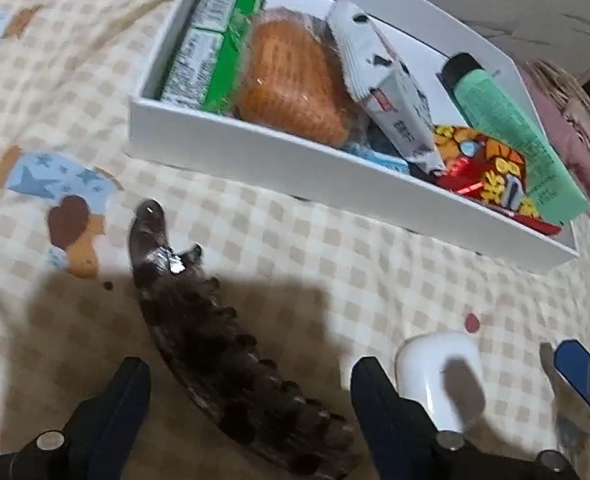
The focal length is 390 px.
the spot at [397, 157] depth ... 19 cm.
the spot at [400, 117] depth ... 16 cm.
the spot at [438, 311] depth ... 18 cm.
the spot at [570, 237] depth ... 21 cm.
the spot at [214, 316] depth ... 13 cm.
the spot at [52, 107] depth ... 14 cm.
